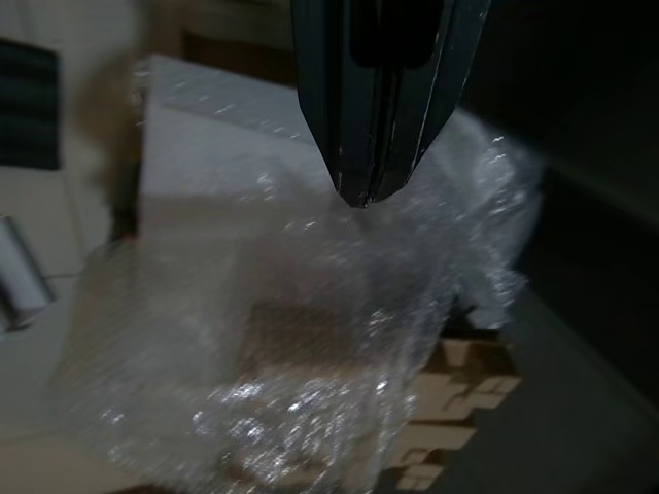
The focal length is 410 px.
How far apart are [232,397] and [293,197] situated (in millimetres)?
214

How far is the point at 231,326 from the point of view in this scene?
403 mm

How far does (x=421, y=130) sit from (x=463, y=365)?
44.6cm

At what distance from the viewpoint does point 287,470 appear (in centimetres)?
38.9

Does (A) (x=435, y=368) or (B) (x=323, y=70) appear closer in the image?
(B) (x=323, y=70)

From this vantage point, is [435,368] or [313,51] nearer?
[313,51]

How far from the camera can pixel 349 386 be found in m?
0.398

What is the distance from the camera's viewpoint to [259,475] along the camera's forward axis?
38.0 cm

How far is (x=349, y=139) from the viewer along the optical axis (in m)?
0.080

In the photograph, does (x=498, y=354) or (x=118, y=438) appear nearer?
(x=118, y=438)

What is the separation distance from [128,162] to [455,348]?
71.6 cm

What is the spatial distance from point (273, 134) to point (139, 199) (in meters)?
0.169

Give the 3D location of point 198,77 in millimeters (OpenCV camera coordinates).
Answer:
(-135, -180, 421)

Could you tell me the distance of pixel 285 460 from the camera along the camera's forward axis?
0.389 metres

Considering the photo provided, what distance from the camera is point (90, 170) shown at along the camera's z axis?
81.2cm

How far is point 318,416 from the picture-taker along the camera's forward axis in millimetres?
398

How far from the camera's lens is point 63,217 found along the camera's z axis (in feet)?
2.725

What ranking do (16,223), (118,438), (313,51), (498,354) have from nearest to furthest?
(313,51), (118,438), (498,354), (16,223)

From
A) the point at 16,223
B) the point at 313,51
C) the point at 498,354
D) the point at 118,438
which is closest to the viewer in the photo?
the point at 313,51

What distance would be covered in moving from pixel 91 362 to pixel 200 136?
9.79 inches

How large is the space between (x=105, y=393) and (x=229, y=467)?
13.0 centimetres

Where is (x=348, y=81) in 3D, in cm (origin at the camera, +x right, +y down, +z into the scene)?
(0.3, -2.9, 6.9)

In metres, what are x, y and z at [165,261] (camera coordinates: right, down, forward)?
(-0.174, 0.010, 0.434)
